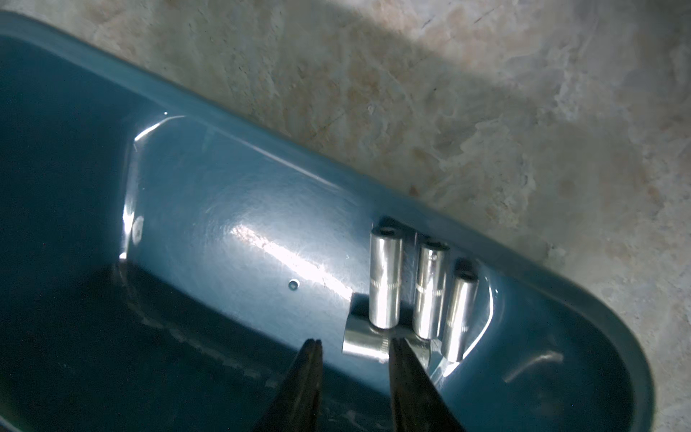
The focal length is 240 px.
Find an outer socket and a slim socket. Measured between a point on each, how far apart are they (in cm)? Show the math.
Outer socket: at (387, 237), depth ~ 11.9 cm
Slim socket: at (459, 311), depth ~ 12.6 cm
Offset in the image plane ~ 5.3 cm
Depth offset = 12.6 - 11.9 = 0.7 cm
Straight-line distance = sqrt(offset in the image plane**2 + depth offset**2) = sqrt(5.3**2 + 0.7**2) = 5.3 cm
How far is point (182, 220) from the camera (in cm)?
13.8
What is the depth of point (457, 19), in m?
0.102
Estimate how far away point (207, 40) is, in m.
0.114
